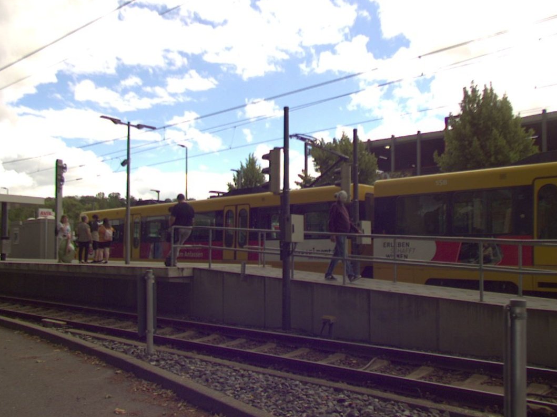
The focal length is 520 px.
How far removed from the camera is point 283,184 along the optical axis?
32.2 feet

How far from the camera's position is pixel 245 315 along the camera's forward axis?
10.6m

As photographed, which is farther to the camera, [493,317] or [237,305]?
[237,305]

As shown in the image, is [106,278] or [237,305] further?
[106,278]

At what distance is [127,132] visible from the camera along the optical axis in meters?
15.6

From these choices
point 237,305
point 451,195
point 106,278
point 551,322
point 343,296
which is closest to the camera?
point 551,322

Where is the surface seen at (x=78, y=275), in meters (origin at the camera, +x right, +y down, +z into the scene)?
(-5.34, 1.74, 13.78)

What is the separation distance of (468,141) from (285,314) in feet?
79.9

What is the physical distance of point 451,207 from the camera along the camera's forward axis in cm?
1397

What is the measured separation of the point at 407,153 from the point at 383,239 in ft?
137

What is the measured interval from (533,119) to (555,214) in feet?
86.9

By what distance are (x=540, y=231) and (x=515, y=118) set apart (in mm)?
20750

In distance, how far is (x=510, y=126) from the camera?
3010 cm

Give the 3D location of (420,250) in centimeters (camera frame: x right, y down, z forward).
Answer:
(384, 113, 1431)

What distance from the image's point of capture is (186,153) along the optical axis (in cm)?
4349

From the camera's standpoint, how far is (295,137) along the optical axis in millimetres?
18778

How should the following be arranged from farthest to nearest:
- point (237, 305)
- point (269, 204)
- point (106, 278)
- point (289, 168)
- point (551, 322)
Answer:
point (269, 204) → point (106, 278) → point (237, 305) → point (289, 168) → point (551, 322)

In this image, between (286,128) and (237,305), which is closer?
(286,128)

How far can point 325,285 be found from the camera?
31.3ft

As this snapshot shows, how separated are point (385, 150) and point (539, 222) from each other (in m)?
32.7

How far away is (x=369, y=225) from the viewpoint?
11.4 metres

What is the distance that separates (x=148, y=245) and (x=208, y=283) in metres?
12.9

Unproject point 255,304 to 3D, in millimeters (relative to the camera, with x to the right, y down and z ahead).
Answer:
(-451, 1887, 10429)
